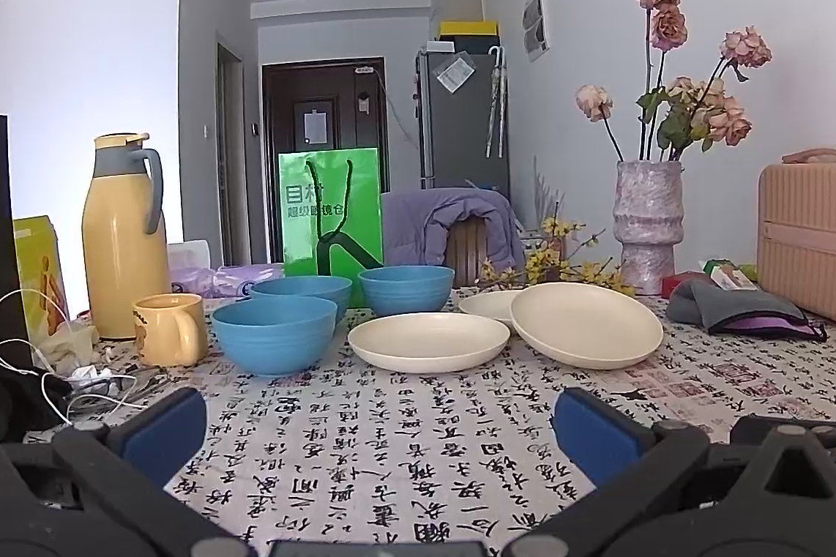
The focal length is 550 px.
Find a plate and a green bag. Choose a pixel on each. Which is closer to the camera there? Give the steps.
Plate: at (585, 326), depth ≈ 65.9 cm
Green bag: at (329, 191), depth ≈ 92.2 cm
Comparison: 65.9 < 92.2
Answer: plate
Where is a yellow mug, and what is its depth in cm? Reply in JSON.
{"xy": [170, 323], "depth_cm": 63.0}
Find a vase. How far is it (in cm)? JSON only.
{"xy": [650, 211], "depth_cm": 88.2}
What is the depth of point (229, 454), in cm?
42.1
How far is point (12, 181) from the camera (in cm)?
298.9
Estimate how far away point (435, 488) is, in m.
0.364
